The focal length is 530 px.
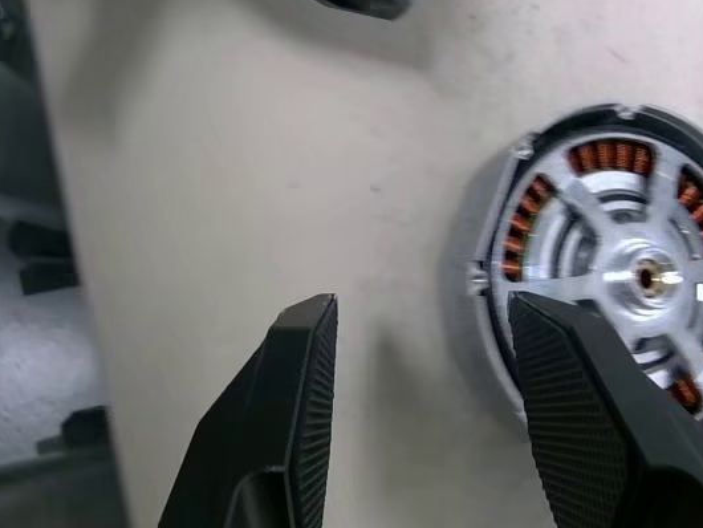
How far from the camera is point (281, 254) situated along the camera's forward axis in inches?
5.26

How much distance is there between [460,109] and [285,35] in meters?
0.052

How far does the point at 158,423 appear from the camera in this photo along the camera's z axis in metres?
0.125

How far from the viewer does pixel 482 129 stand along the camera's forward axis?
14.9 centimetres

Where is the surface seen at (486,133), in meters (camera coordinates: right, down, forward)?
(0.039, -0.038, 0.149)

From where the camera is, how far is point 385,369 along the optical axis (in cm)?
13.7

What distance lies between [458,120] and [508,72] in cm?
2.4

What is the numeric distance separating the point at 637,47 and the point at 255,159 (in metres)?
0.129

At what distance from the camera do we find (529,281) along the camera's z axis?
0.135 metres

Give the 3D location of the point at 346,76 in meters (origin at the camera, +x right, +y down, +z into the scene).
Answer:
(-0.001, -0.051, 0.141)

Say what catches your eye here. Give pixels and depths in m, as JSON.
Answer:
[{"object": "housing", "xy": [624, 264], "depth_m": 0.134}]

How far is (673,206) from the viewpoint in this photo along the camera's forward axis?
13.9cm

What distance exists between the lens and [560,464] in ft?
0.248

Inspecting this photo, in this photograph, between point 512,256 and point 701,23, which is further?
point 701,23

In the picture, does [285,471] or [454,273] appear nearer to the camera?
[285,471]

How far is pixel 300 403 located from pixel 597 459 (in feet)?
0.123

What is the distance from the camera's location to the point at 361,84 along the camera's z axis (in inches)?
5.57

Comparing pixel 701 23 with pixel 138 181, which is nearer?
pixel 138 181
